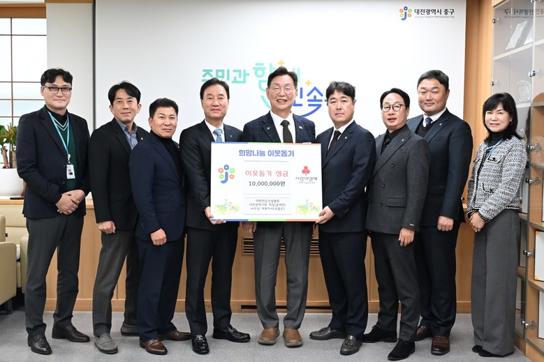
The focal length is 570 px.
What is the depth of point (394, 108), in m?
3.438
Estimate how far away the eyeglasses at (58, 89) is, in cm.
366.0
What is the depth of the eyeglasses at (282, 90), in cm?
356.1
